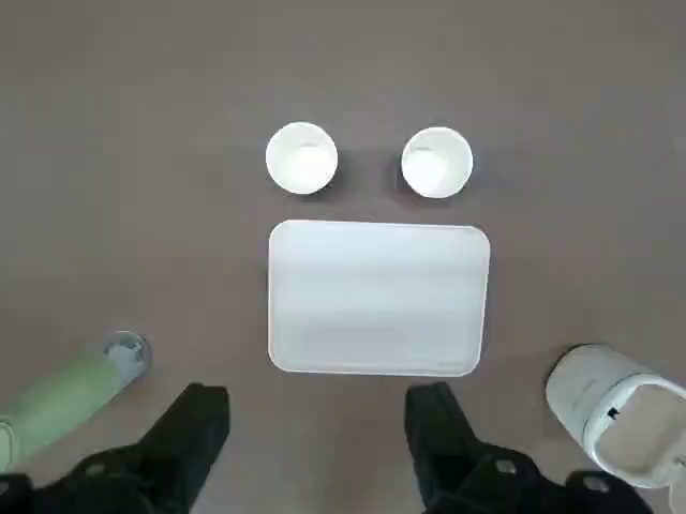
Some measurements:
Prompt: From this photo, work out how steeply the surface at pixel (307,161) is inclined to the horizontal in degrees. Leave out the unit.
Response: 11

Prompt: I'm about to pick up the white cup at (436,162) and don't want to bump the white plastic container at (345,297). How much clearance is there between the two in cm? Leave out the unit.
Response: 3.8

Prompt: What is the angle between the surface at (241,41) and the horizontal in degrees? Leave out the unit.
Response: 0

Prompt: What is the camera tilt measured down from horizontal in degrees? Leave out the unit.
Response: 82

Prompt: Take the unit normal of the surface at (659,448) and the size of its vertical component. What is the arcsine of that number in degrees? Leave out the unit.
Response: 44

